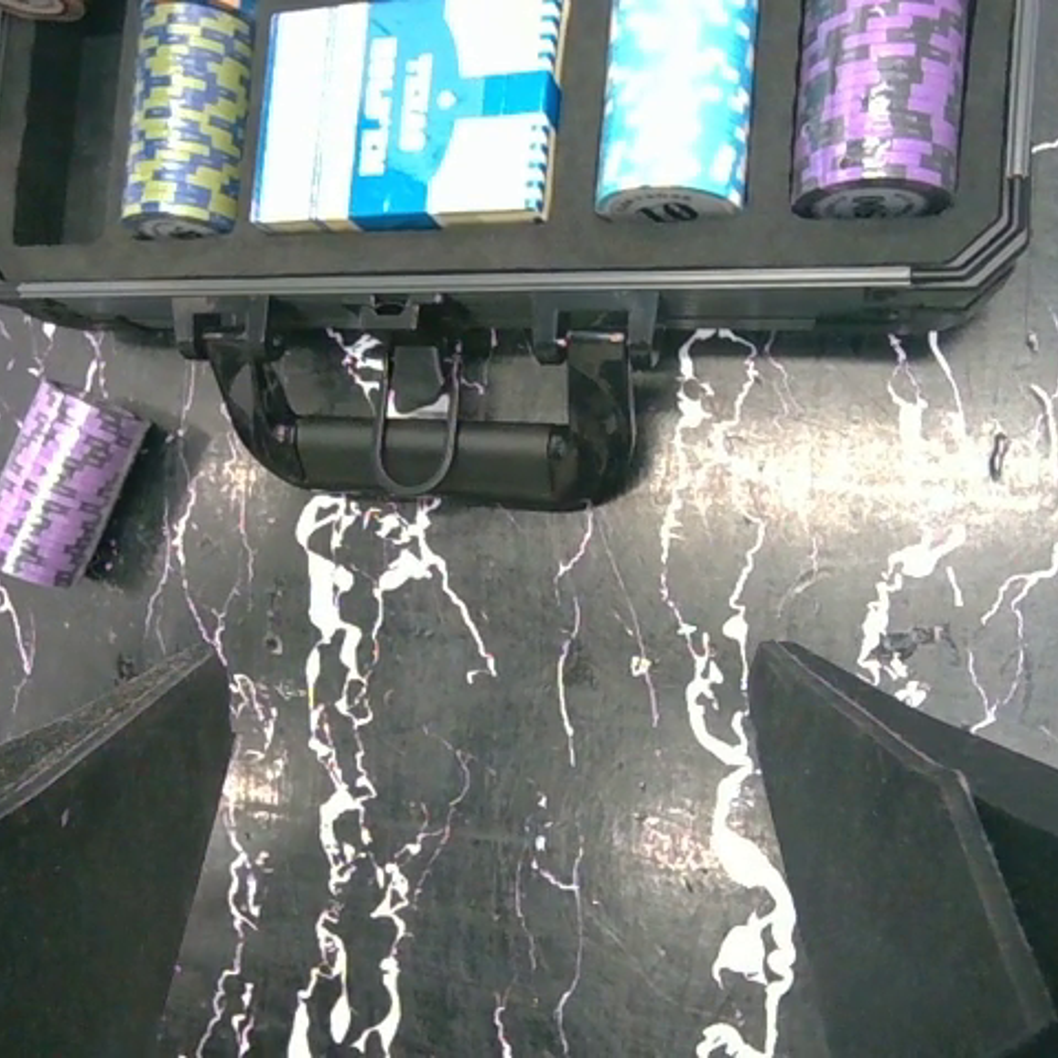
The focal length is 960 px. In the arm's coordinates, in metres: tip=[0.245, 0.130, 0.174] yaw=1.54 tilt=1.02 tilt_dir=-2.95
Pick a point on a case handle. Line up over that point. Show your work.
Case handle: at (417, 452)
Spot straight below the gripper: (664, 652)
Error right in the image: about -0.073 m
Error up in the image: about 0.064 m
Image right, in the arm's axes = (cos(yaw), sin(yaw)) = (cos(1.54), sin(1.54)) = (0.031, 1.000)
Image up, in the arm's axes = (-sin(yaw), cos(yaw)) = (-1.000, 0.031)
Move = error right * image right + error up * image up = -0.073 * (0.031, 1.000) + 0.064 * (-1.000, 0.031) = (-0.066, -0.071) m
Goal = tip + move = (0.245, 0.130) + (-0.066, -0.071) = (0.179, 0.059) m
Distance to move = sqrt((-0.066)^2 + (-0.071)^2) = 0.097 m
Lined up before the move (within 0.02 m)? 0.097 >= 0.02, so no
